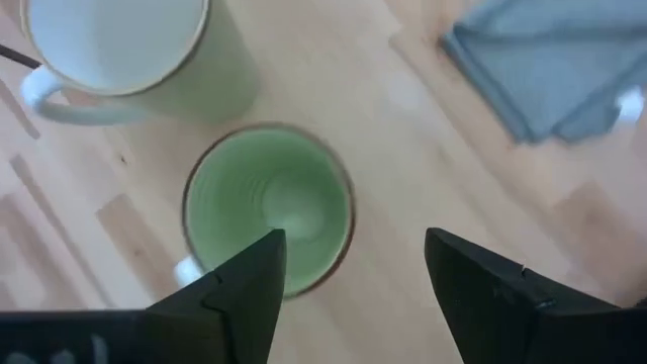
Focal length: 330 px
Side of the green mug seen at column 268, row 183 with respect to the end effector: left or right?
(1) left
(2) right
(1) left
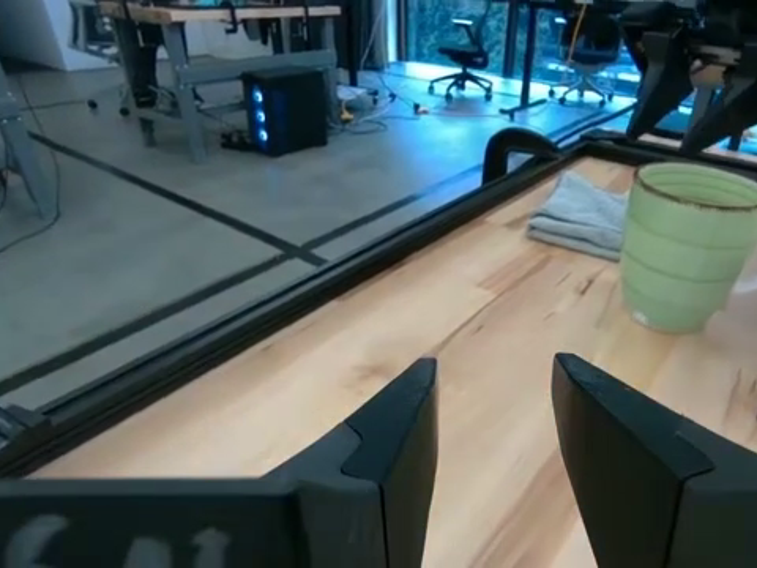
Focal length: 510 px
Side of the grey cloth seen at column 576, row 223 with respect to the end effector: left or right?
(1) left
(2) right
(2) right
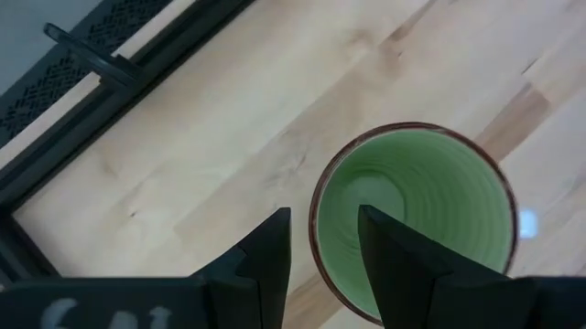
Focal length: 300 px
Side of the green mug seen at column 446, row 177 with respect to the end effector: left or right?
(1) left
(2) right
(2) right
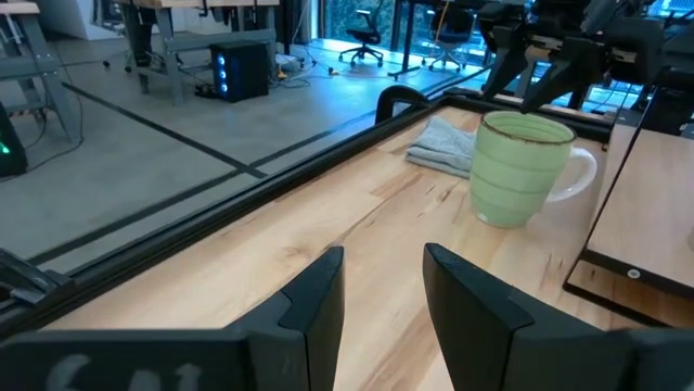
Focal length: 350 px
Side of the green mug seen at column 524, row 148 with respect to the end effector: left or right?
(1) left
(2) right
(2) right
